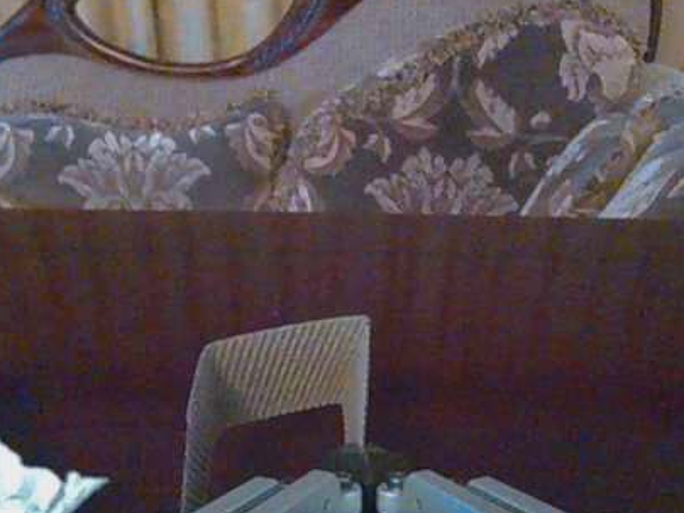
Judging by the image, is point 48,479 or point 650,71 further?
point 650,71

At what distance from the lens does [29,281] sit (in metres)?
0.410

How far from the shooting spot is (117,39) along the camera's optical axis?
2095 mm

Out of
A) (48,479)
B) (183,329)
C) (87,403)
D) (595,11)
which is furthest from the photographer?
(595,11)

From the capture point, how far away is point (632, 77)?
4.448 feet

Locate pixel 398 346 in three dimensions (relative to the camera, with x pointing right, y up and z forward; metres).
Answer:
(0.030, -0.048, 0.350)

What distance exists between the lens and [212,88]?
1579mm

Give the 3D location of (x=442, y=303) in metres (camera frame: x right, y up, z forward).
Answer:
(0.059, -0.028, 0.388)

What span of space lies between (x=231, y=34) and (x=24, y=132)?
2.917 ft

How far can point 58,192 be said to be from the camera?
1412 mm

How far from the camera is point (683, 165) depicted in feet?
2.982

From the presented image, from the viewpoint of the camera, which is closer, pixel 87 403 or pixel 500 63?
pixel 87 403

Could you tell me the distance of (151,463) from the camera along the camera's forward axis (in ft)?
0.883

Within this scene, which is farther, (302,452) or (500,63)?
(500,63)

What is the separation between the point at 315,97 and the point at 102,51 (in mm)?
529

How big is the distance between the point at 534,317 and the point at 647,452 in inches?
4.39

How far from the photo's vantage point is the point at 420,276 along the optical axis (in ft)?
1.371

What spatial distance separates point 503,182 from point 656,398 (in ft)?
3.600

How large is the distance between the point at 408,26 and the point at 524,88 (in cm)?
30.9

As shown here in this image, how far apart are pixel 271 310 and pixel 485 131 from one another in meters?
1.075

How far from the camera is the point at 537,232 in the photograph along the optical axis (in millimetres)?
474

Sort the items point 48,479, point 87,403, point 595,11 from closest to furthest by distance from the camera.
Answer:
point 48,479
point 87,403
point 595,11

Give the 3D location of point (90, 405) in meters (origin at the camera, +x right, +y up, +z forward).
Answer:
(-0.119, -0.070, 0.305)
